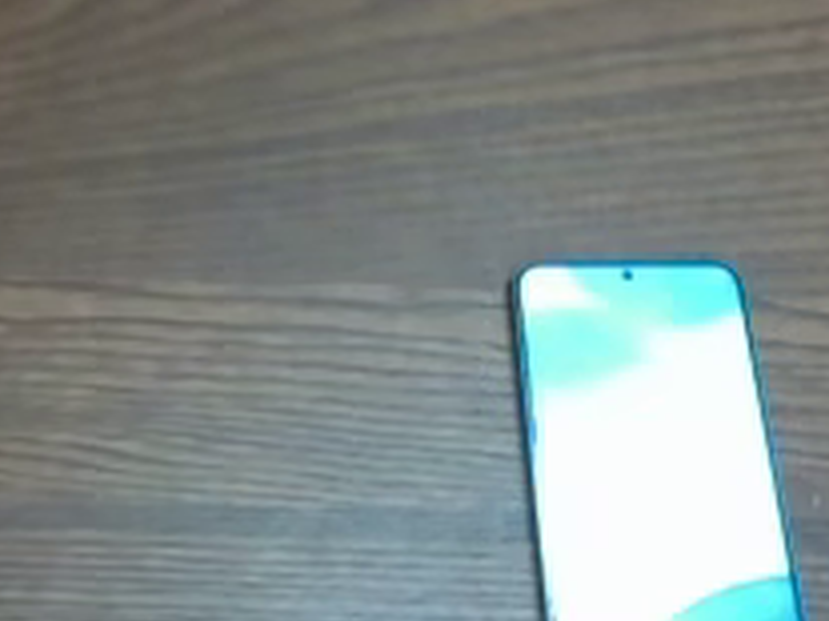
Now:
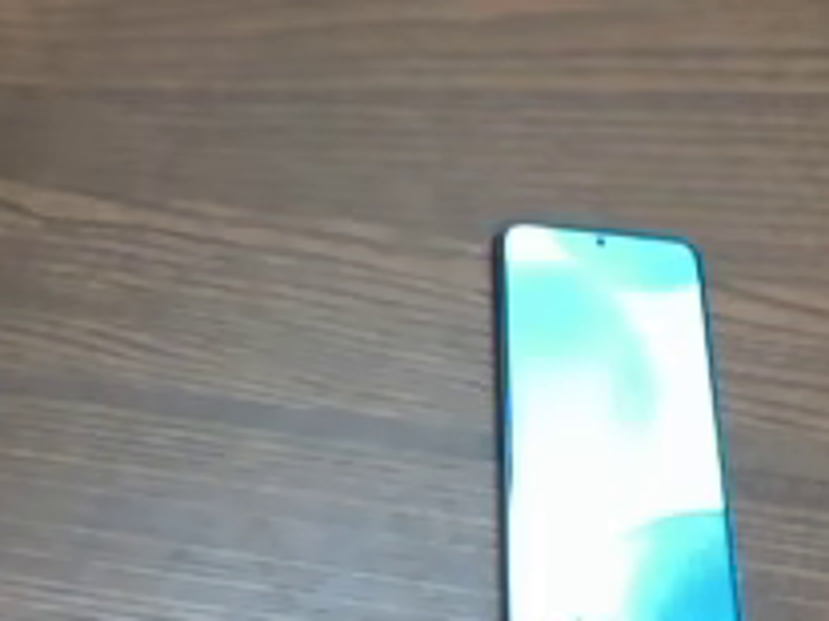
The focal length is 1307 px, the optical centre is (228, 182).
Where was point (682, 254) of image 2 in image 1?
[720, 278]
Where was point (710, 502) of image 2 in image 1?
[774, 566]
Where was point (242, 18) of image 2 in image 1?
[208, 59]
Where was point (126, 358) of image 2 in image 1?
[113, 472]
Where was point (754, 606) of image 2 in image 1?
out of view
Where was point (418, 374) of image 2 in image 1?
[436, 452]
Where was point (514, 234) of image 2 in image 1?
[530, 277]
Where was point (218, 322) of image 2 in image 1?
[210, 418]
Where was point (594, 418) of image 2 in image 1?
[637, 483]
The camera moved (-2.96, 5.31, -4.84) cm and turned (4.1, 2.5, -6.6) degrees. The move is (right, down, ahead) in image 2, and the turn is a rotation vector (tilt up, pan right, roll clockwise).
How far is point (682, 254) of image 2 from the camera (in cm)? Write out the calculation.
Match in image 1: (720, 278)
Lens distortion: small
Without the rotation = (720, 278) rotated by (-4.1, -2.5, 6.6) degrees = (641, 423)
Shift in y = 423 − 254 = 169 px
Pixels from centre = 423 − 182 = 241 px
Depth = (focal length × move down − pixels from centre × move ahead) ÷ shift = (1307 × 5.31 − 241 × (-4.84)) ÷ 169 = (6940.17 − (-1166.44)) ÷ 169 = 8106.61 ÷ 169 = 48.0 cm
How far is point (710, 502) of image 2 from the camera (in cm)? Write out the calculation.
Match in image 1: (774, 566)
Lens distortion: small
Without the rotation = (774, 566) rotated by (-4.1, -2.5, 6.6) degrees = (668, 721)
Shift in y = 721 − 502 = 219 px
Pixels from centre = 721 − 182 = 539 px
Depth = (focal length × move down − pixels from centre × move ahead) ÷ shift = (1307 × 5.31 − 539 × (-4.84)) ÷ 219 = (6940.17 − (-2608.76)) ÷ 219 = 9548.93 ÷ 219 = 43.6 cm
